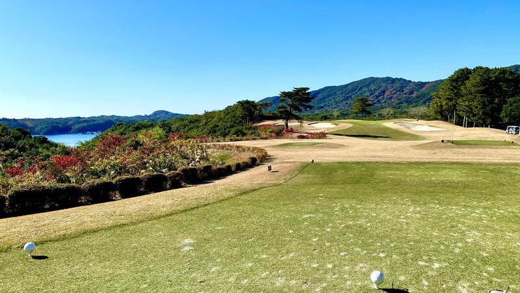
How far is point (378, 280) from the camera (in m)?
4.777
